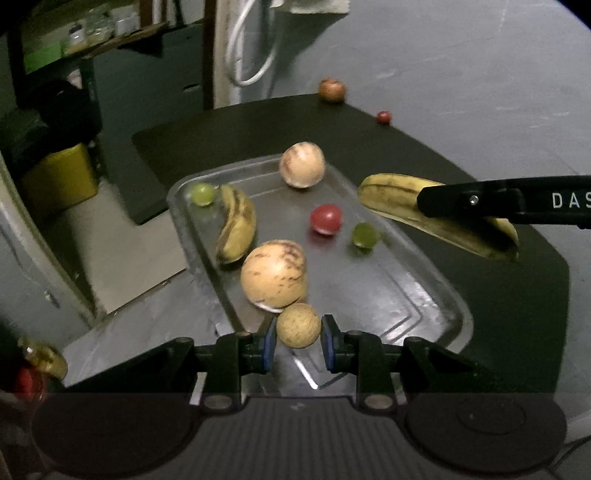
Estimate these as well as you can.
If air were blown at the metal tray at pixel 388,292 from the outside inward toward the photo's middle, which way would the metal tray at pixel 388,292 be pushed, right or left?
left
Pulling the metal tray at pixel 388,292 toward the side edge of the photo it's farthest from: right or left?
left
